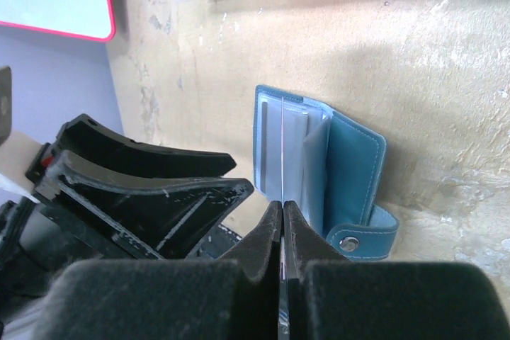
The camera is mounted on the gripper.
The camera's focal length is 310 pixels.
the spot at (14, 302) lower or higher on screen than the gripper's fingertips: Lower
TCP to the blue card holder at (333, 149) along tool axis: 0.07 metres
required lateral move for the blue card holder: Right
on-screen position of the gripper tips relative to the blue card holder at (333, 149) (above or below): Below
